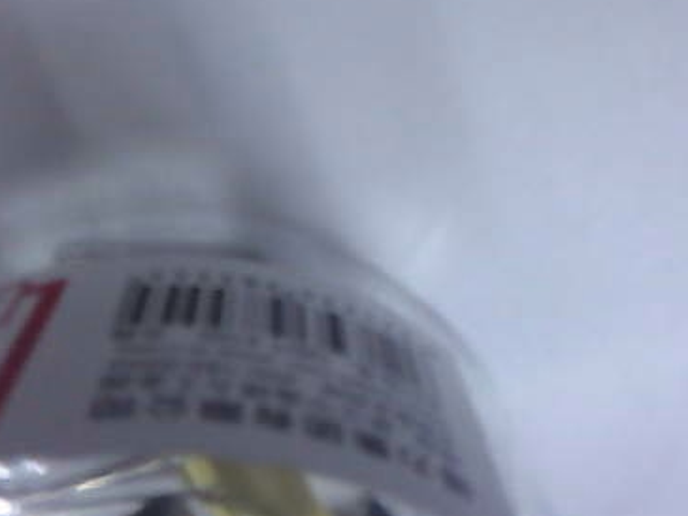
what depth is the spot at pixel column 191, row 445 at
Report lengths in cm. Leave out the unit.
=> 8.1
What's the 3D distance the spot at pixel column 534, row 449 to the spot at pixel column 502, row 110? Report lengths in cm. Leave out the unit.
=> 5.1
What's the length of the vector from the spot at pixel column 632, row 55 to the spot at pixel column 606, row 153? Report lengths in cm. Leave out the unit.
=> 1.3
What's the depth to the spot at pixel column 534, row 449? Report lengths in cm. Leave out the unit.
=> 12.4
